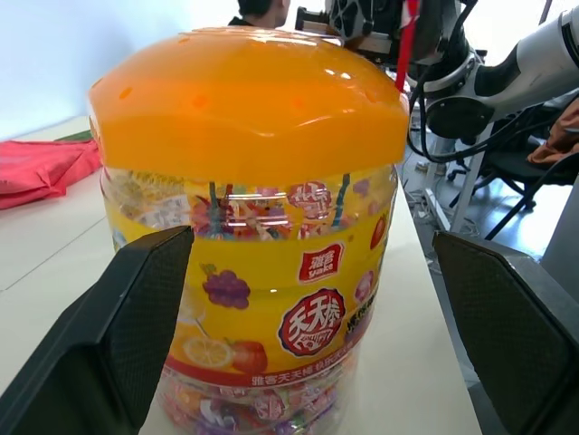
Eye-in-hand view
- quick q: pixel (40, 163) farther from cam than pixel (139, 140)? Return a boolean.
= True
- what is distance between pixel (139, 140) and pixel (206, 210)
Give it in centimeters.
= 2.7
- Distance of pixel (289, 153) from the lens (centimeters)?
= 9.6
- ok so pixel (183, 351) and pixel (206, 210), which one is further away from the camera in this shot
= pixel (183, 351)
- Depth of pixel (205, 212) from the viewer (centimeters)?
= 10.6
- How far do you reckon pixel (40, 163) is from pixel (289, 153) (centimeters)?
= 47.3
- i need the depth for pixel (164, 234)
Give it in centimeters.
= 8.8
